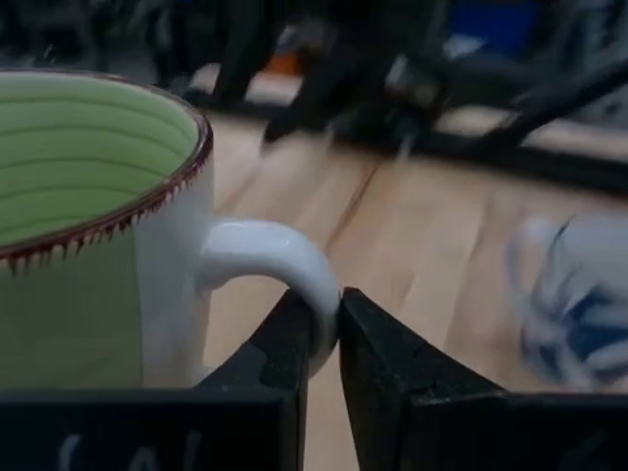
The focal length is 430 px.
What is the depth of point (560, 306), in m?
0.274
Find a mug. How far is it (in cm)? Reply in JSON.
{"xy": [616, 296], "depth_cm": 24.2}
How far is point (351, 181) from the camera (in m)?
0.541
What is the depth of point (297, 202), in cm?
50.6
